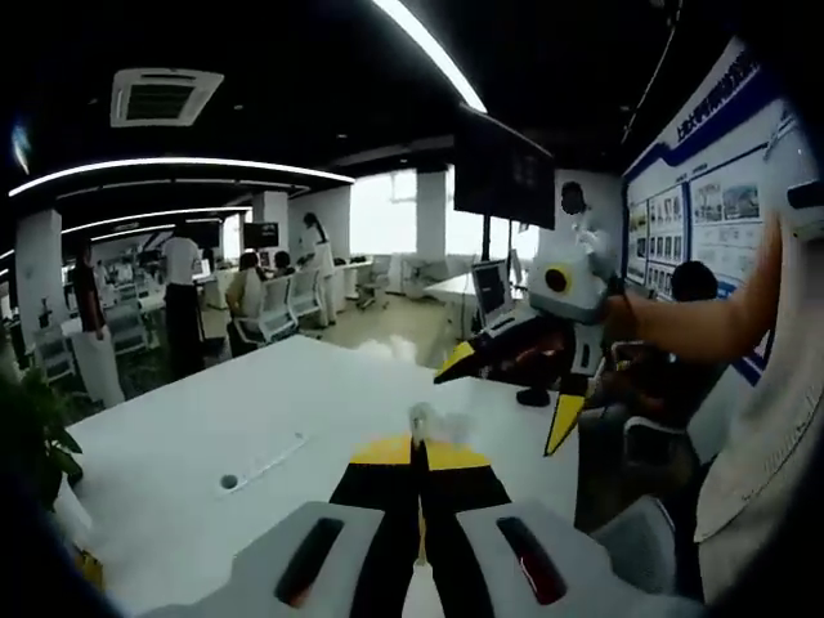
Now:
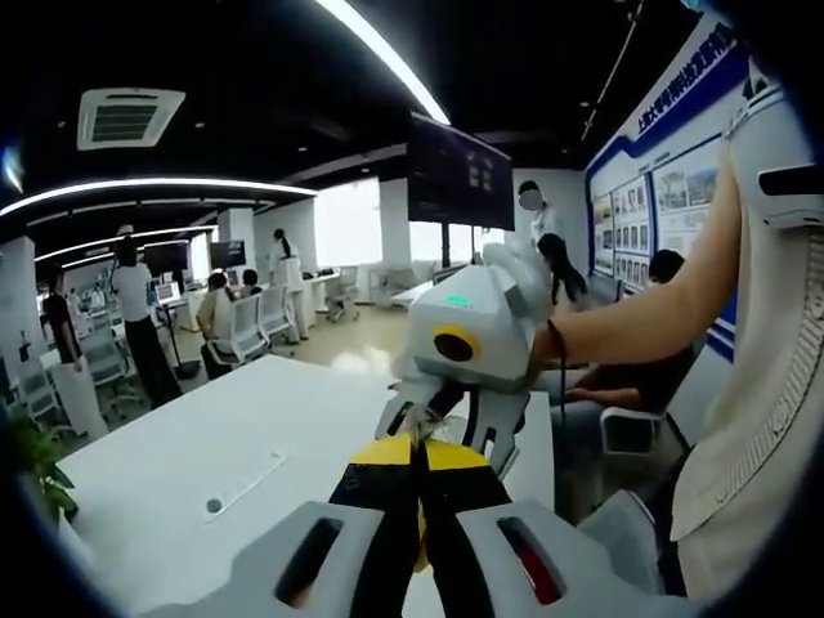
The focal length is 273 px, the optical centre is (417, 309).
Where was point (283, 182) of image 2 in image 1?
[321, 167]
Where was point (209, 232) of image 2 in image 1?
[242, 213]
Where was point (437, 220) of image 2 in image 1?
[480, 213]
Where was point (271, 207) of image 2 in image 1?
[306, 192]
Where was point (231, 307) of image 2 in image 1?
[261, 286]
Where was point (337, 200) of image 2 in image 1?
[374, 189]
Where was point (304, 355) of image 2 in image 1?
[332, 339]
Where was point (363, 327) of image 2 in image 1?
[392, 316]
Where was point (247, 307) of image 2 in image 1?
[278, 287]
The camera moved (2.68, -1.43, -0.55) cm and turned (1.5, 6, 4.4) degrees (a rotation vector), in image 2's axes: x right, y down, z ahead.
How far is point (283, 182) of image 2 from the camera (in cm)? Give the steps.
Same point in image 1: (321, 167)
Lens distortion: too large to triangulate
Depth ≈ 444.0 cm
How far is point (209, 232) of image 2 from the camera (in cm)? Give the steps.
Same point in image 1: (242, 213)
Lens distortion: too large to triangulate
Depth ≈ 532.4 cm
